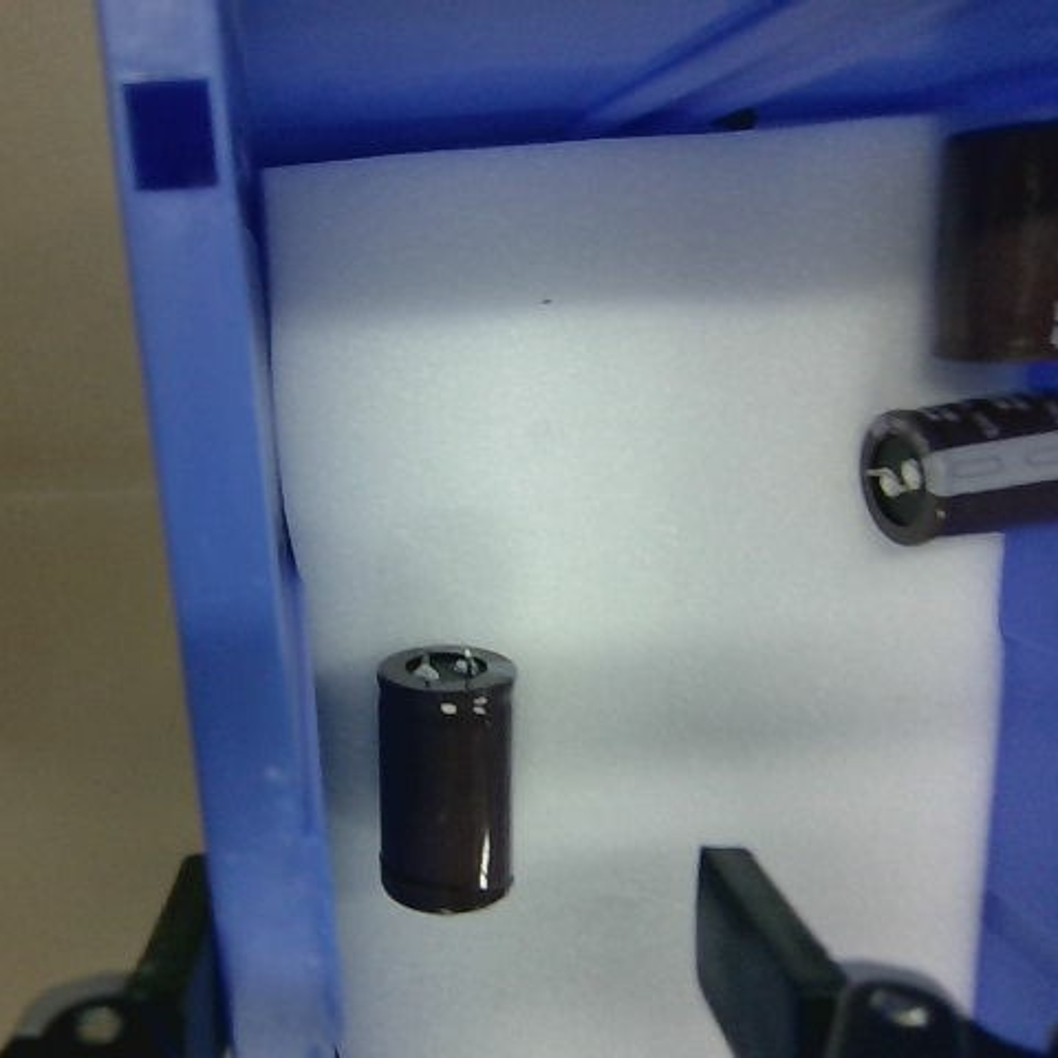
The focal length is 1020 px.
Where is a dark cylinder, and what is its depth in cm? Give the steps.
Position in the image: (448, 774)
Edge pixels: (447, 646), (447, 913)
Span in pixels = 913 − 646 = 267 px
Real span ≈ 5.9 cm
Distance = focal length × real span / span in pixels = 1020 × 5.9 / 267 = 22.5 cm
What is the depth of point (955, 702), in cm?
25.7
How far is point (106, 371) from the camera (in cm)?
23.7
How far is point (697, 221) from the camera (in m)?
0.224
